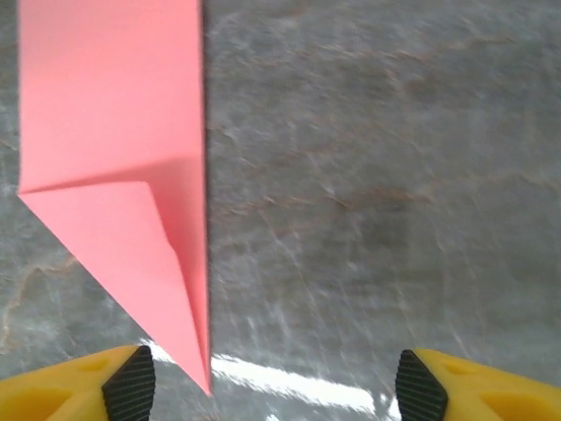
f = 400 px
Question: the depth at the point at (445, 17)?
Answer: About 15.1 centimeters

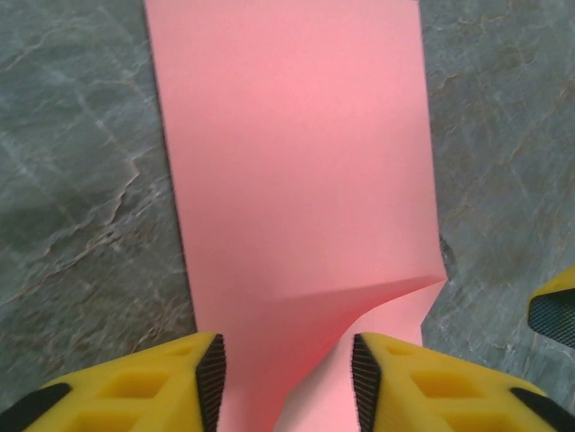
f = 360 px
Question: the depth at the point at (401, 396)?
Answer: About 6.1 centimeters

